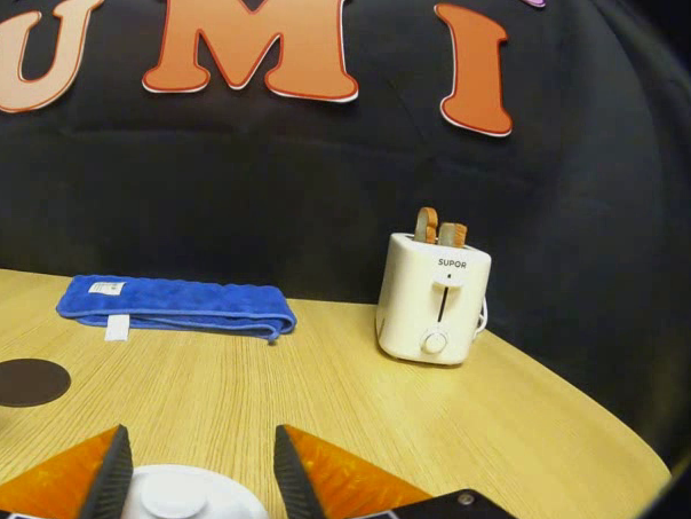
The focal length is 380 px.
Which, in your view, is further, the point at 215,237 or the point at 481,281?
the point at 215,237

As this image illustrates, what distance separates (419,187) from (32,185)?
0.750m

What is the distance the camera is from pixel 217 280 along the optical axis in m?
0.640

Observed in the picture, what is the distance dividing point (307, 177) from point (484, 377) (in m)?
0.453

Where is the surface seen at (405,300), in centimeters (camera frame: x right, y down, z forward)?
(8.0, 5.7, 47.0)

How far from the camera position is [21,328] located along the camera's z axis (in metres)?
0.328

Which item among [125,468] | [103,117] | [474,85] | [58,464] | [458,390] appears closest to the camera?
[58,464]

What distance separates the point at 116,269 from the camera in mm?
594

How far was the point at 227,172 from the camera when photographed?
595 millimetres

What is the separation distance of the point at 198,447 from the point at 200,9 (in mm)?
761

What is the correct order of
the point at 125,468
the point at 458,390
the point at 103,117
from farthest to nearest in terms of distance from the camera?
the point at 103,117 → the point at 458,390 → the point at 125,468

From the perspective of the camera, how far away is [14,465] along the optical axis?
131 mm

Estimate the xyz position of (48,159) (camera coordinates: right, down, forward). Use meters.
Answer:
(-0.541, -0.235, 0.507)

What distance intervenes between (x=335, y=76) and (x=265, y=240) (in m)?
0.362

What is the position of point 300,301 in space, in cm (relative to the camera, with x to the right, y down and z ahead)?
(-8.2, 8.8, 67.2)

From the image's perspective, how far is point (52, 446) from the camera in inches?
6.61

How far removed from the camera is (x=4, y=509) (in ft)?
0.139

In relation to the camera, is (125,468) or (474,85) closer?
(125,468)

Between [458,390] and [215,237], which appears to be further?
[215,237]

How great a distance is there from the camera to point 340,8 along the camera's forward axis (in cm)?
55.3

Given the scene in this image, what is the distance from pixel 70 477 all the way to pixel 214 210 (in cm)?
58.3

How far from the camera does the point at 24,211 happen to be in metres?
0.519

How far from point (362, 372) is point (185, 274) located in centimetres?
39.3
